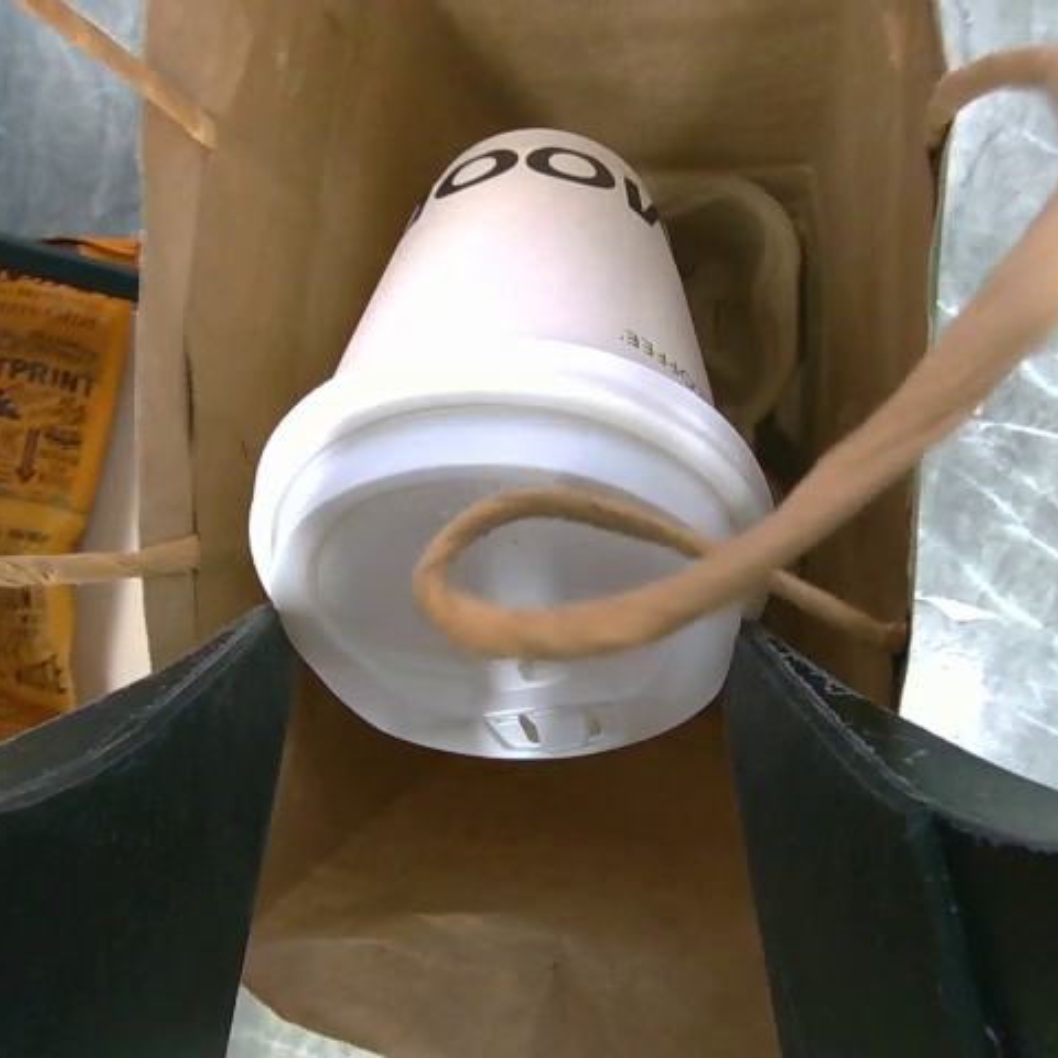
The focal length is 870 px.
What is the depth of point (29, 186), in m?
0.455
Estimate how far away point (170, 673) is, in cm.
11.2
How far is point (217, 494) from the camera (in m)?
0.158
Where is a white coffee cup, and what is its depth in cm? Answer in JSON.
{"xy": [521, 353], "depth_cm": 11.7}
